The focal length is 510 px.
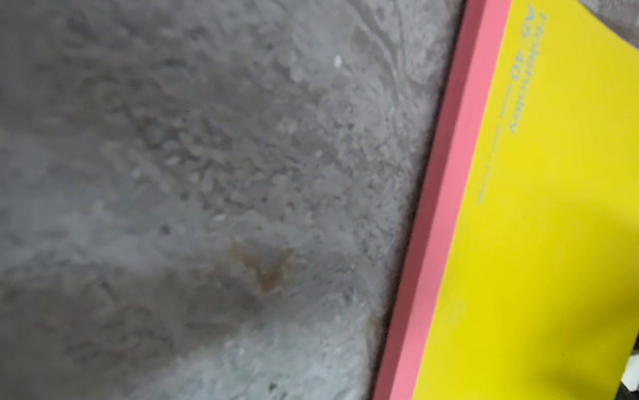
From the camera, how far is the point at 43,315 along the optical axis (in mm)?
69

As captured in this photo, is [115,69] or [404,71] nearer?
[115,69]

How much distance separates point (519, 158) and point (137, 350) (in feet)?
0.313

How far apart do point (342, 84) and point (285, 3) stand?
17 mm

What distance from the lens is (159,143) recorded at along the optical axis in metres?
0.072

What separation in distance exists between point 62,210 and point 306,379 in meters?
0.057

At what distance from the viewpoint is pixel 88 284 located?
0.234 feet

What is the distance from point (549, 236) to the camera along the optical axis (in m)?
0.145

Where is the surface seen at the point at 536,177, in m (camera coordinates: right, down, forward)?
(0.060, -0.006, 0.133)

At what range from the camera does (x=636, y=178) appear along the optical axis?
173mm

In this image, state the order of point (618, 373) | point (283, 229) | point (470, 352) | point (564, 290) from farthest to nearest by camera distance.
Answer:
point (618, 373), point (564, 290), point (470, 352), point (283, 229)

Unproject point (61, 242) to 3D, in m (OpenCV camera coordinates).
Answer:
(-0.030, 0.005, 0.068)

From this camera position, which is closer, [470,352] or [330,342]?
[330,342]

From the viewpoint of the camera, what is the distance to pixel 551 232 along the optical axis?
0.144m

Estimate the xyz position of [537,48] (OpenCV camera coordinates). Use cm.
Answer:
(5.4, -3.5, 11.9)

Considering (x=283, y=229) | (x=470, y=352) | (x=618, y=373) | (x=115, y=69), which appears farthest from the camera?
(x=618, y=373)

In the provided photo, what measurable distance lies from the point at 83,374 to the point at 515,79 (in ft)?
0.331

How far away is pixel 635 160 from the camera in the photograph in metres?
0.168

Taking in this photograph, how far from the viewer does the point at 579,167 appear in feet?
0.476

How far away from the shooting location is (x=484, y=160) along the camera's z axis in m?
0.117

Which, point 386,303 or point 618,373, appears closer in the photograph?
point 386,303

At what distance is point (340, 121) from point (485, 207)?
0.163 ft

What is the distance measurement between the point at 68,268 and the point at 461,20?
0.278ft
